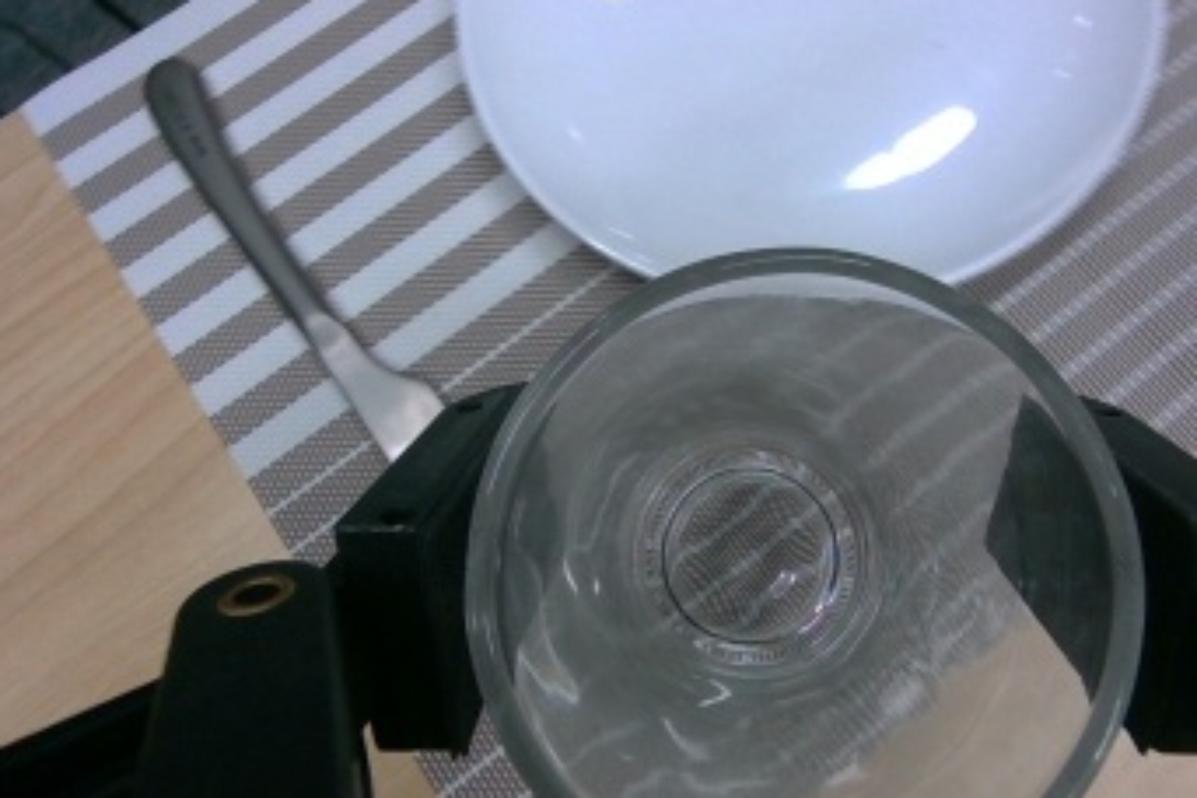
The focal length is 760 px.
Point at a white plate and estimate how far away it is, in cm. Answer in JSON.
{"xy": [894, 124], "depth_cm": 21.7}
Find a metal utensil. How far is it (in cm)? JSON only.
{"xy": [393, 404], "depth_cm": 21.0}
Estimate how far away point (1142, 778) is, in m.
0.185
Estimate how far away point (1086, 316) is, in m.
0.208
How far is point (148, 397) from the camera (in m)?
0.217
